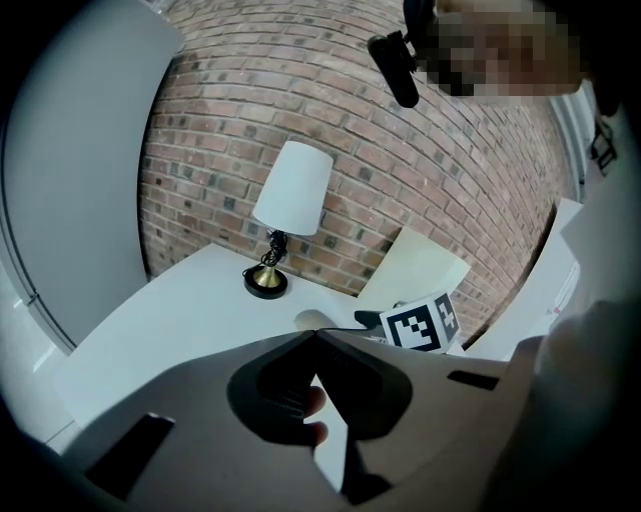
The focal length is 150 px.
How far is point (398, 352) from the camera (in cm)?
7.1
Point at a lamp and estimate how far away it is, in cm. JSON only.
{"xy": [292, 196], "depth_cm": 28.2}
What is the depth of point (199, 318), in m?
0.265
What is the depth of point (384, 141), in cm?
35.9
